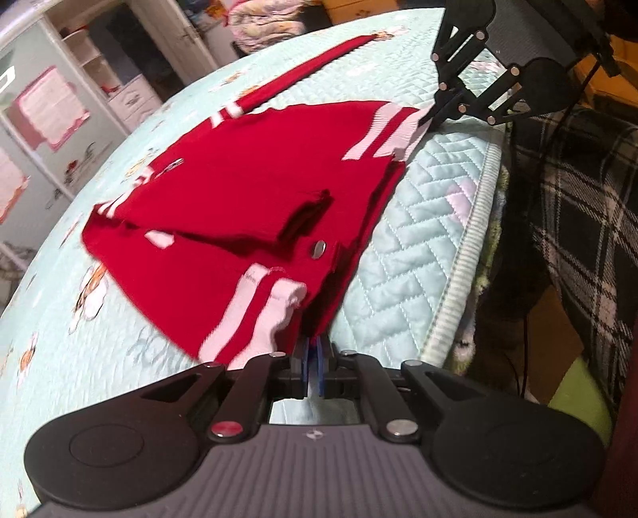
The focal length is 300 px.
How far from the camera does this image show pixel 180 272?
0.249m

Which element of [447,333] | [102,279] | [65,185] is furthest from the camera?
[65,185]

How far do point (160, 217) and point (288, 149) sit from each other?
17.2 centimetres

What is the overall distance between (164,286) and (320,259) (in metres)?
0.158

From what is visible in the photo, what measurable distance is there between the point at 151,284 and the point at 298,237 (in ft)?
0.544

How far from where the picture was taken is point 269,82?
537 mm

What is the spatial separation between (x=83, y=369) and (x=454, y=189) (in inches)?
16.64

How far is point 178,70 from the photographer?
262.1cm

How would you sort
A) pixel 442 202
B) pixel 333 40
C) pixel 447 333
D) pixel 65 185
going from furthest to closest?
pixel 65 185, pixel 333 40, pixel 442 202, pixel 447 333

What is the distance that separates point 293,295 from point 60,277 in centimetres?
66.4

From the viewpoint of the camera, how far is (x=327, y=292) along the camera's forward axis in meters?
0.182

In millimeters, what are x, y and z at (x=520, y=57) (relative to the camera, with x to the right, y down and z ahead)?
(146, -150, 126)

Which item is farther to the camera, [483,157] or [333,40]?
[333,40]

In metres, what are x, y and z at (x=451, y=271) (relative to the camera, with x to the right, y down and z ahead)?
(0.081, -0.001, 0.159)

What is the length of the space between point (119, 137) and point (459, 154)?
2596 millimetres

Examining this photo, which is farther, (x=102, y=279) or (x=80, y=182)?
(x=80, y=182)

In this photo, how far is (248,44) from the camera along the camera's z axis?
1.450 meters

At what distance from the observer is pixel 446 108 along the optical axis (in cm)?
21.2

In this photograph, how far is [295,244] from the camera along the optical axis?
0.203m

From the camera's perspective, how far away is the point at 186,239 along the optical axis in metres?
0.269

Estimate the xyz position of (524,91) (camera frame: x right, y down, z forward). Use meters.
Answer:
(0.155, -0.132, 0.144)

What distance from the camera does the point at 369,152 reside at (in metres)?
0.237
